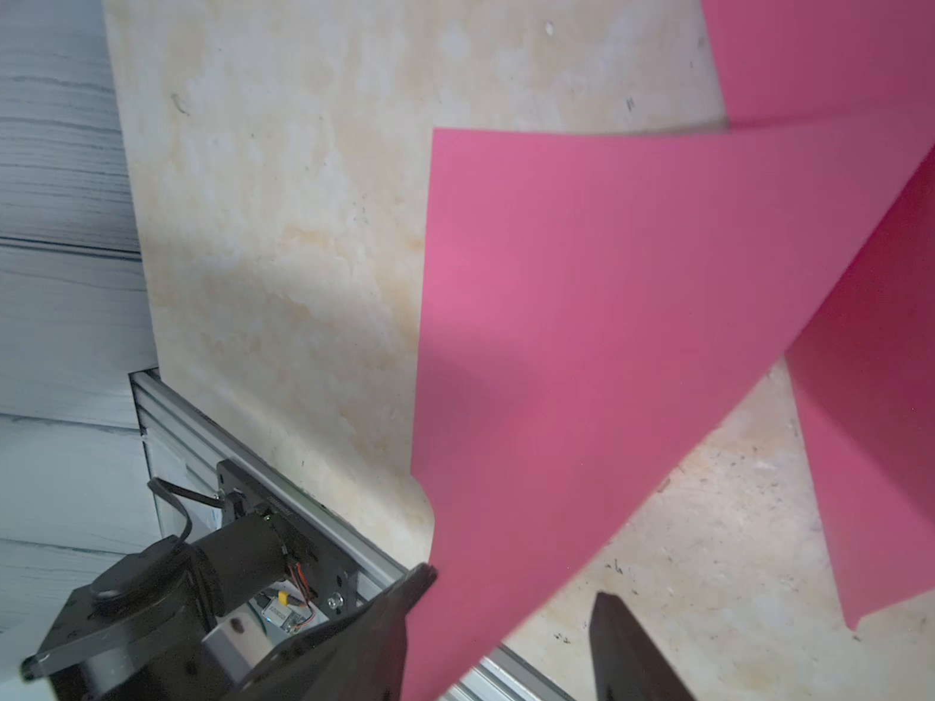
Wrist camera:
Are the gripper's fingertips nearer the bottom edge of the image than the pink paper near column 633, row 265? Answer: Yes
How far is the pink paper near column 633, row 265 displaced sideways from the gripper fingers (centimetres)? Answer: Right 5.1 cm
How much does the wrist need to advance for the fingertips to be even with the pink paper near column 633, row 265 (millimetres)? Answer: 98 mm
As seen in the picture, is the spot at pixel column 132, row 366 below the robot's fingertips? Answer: No
